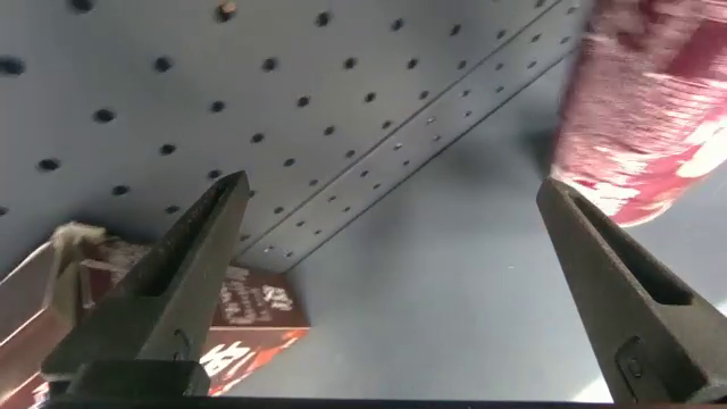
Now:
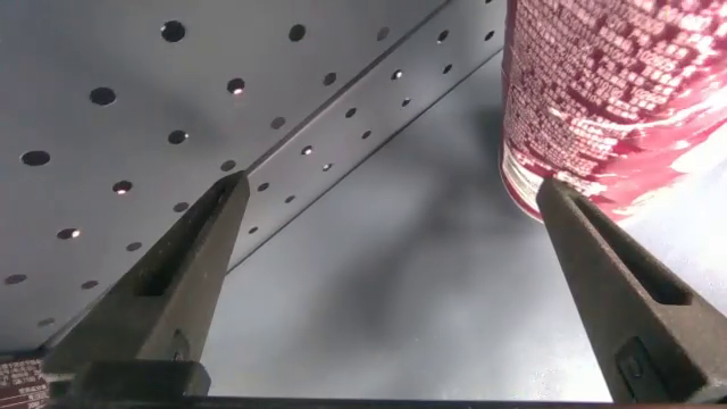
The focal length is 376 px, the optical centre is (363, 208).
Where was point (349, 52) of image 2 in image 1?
[440, 75]
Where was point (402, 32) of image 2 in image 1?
[474, 63]
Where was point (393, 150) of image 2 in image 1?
[454, 151]
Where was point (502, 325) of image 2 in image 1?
hidden
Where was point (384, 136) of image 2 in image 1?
[448, 140]
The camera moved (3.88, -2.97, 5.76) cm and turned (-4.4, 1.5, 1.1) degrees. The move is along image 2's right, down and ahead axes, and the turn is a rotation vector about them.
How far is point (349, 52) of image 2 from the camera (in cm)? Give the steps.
Match in image 1: (440, 75)
Lens distortion: small
Corrected for the turn = (440, 75) rotated by (4.4, -1.5, -1.1) degrees = (429, 41)
Disparity in x = 429 − 349 = 80 px
Pixels from centre = 429 − 363 = 66 px
Depth = (focal length × move right − pixels from centre × move ahead) ÷ disparity = (376 × 3.88 − 66 × 5.76) ÷ 80 = (1458.88 − 380.16) ÷ 80 = 1078.72 ÷ 80 = 13.5 cm
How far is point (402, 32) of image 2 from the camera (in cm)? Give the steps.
Match in image 1: (474, 63)
Lens distortion: small
Corrected for the turn = (474, 63) rotated by (4.4, -1.5, -1.1) degrees = (464, 28)
Disparity in x = 464 − 402 = 62 px
Pixels from centre = 464 − 363 = 101 px
Depth = (focal length × move right − pixels from centre × move ahead) ÷ disparity = (376 × 3.88 − 101 × 5.76) ÷ 62 = (1458.88 − 581.76) ÷ 62 = 877.12 ÷ 62 = 14.1 cm
